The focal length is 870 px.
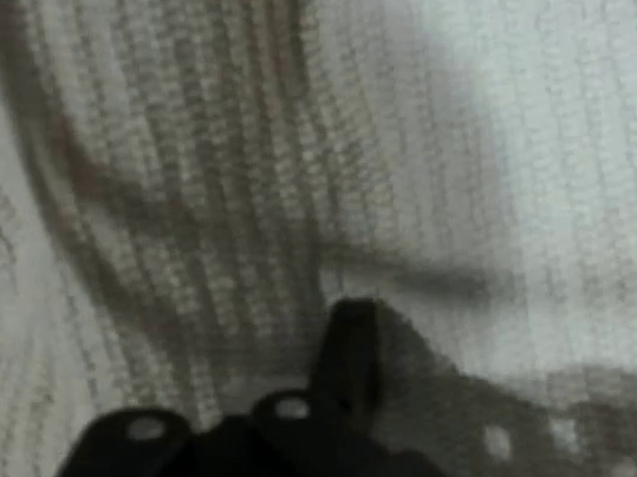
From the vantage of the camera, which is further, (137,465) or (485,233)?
(485,233)

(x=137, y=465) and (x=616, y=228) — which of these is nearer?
(x=137, y=465)

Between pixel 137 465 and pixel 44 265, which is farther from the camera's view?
pixel 44 265

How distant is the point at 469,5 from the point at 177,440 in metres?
0.091

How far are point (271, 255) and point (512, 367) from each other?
5.0 centimetres

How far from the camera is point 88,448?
0.359ft

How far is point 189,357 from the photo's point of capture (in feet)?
0.533

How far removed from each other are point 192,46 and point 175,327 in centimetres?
5.1

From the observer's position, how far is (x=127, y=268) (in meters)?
0.160

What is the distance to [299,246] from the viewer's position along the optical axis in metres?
0.161

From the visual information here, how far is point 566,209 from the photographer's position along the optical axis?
0.156 meters

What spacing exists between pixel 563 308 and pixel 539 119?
0.116 ft

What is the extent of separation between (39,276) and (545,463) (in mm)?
100

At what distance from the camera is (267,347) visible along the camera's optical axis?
0.163 meters

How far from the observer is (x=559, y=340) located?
159 millimetres

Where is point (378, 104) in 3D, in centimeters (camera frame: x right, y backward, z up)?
(1.1, -15.7, 2.4)

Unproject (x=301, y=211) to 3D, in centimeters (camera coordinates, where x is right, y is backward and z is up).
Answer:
(-0.3, -16.0, 0.5)

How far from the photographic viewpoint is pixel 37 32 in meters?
0.155

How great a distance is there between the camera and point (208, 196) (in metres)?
0.159

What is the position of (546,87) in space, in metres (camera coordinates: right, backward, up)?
(0.041, -0.154, 0.027)

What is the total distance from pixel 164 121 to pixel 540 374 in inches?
3.28
